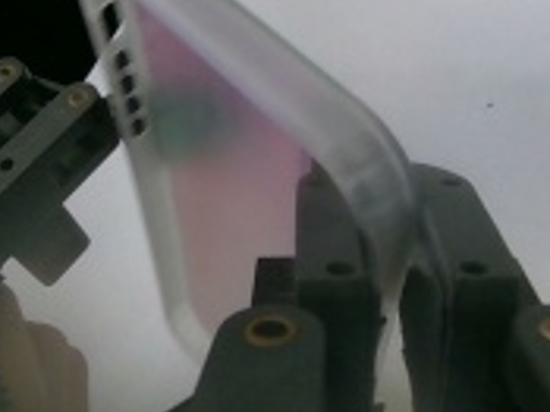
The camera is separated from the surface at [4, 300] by 17 cm.
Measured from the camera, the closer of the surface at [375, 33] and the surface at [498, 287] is the surface at [498, 287].
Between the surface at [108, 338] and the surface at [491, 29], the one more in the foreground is the surface at [491, 29].
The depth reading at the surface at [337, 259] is 8 cm.
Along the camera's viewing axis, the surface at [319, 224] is 9 cm out.
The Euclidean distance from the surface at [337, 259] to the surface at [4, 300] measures 11 cm.
